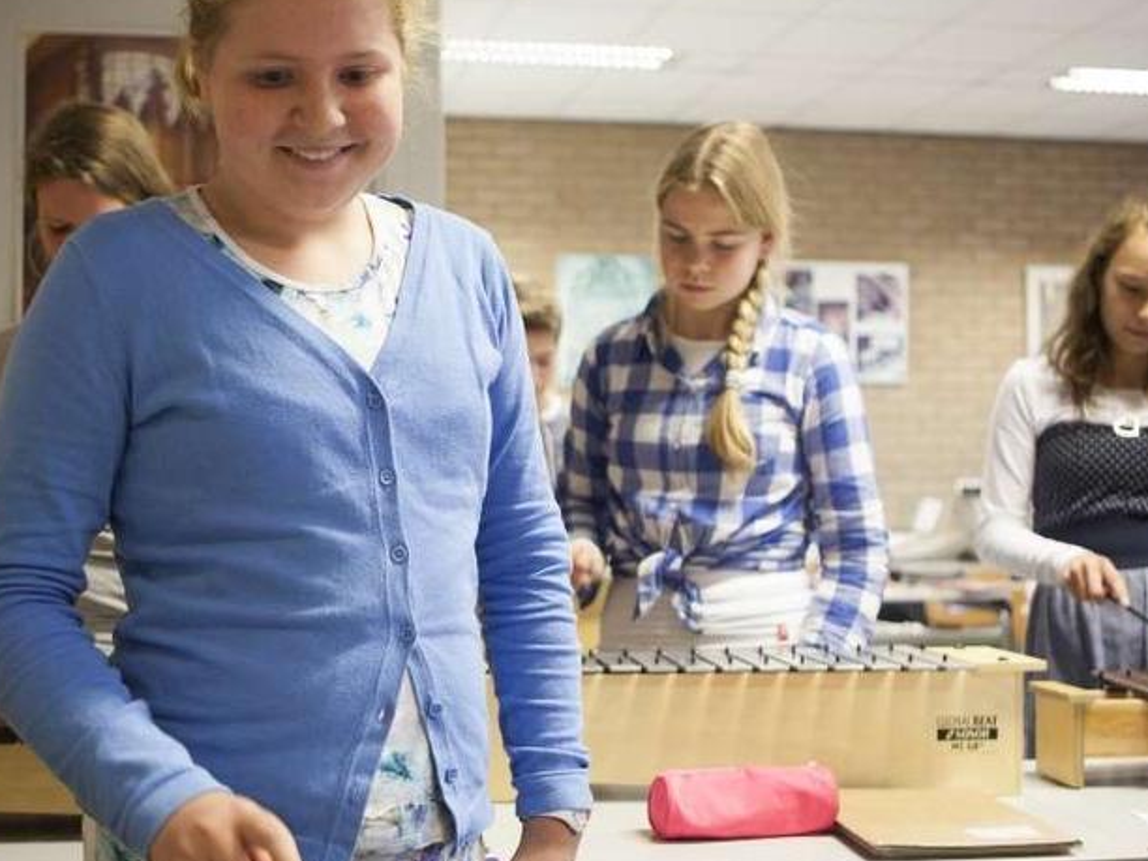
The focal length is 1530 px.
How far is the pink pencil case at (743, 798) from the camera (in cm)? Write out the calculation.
Endpoints: (646, 807), (838, 798)
Actual size ≈ 28.9 cm
Apparent size = √((838 - 646)² + (807 - 798)²) = 192 px
Depth = focal length × actual size / apparent size = 1530 × 28.9 / 192 = 230.3 cm
